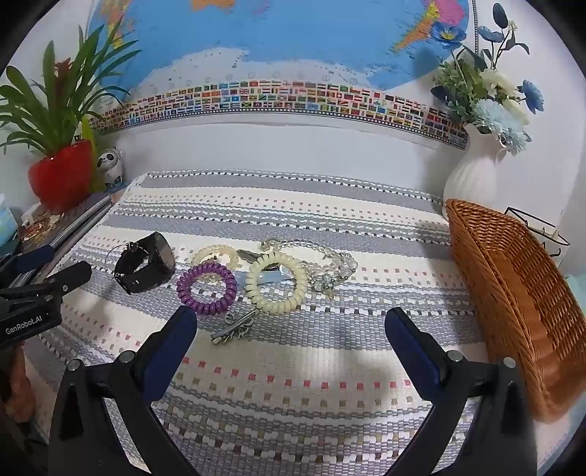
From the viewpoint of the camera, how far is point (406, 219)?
12.51 inches

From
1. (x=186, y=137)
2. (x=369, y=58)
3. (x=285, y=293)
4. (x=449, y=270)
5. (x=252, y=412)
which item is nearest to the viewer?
(x=252, y=412)

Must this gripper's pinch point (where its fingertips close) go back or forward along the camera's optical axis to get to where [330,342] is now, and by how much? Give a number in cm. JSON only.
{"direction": "forward", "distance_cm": 3.4}

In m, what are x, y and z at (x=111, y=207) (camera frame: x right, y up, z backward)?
(-0.348, 0.070, -0.326)

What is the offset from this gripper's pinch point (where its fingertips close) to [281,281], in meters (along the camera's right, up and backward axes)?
(-0.011, 0.000, -0.085)

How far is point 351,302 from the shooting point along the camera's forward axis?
7.70 inches

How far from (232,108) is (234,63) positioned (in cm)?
8.7

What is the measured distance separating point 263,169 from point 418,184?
0.301 metres

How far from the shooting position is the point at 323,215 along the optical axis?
314 millimetres

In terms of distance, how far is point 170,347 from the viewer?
0.239 feet

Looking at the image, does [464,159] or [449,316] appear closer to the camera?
[449,316]

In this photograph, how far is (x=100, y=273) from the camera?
0.200 meters

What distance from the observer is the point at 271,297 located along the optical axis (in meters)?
0.198

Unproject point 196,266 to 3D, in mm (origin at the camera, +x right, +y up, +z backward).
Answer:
(-91, -22, -198)

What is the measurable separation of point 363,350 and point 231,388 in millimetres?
104

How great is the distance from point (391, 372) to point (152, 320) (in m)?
0.206

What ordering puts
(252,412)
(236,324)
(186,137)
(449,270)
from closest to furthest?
(252,412), (236,324), (449,270), (186,137)

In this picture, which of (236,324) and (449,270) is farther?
(449,270)

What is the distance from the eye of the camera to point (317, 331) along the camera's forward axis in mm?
171

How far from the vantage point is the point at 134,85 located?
0.972ft

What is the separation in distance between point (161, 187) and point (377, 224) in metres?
0.382

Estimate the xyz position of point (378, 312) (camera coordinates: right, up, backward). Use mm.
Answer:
(78, -62, -186)

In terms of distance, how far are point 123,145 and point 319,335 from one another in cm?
56.2

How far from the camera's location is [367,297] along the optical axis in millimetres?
201

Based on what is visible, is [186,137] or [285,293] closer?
[285,293]

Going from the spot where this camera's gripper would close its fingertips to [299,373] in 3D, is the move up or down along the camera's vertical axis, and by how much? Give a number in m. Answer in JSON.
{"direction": "down", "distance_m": 0.056}

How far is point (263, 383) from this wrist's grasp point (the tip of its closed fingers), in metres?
0.065
